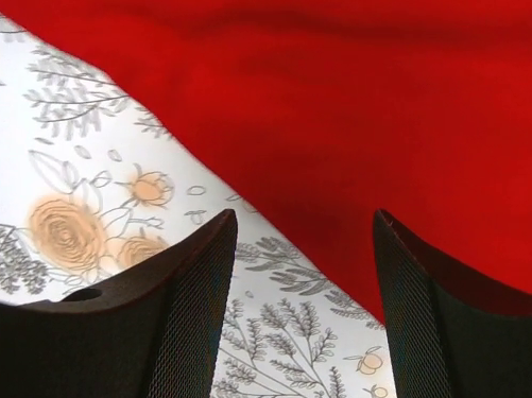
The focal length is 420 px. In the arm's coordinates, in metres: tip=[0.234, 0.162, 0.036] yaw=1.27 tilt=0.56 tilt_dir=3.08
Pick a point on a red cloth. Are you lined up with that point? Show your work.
Red cloth: pixel (435, 66)
Where the gripper would land: (314, 190)
Error right in the picture ≈ 0.045 m
Error up in the picture ≈ 0.052 m
Picture right, in the arm's axes = (cos(yaw), sin(yaw)) = (cos(1.27), sin(1.27)) = (0.296, 0.955)
Picture up, in the arm's axes = (-sin(yaw), cos(yaw)) = (-0.955, 0.296)
Move = error right · picture right + error up · picture up = 0.045 · (0.296, 0.955) + 0.052 · (-0.955, 0.296) = (-0.036, 0.058) m
Goal = tip + move = (0.234, 0.162) + (-0.036, 0.058) = (0.198, 0.220) m
Length of the move = √((-0.036)² + 0.058²) = 0.068 m
Lined up (within 0.02 m)? 0.068 ≥ 0.02, so no
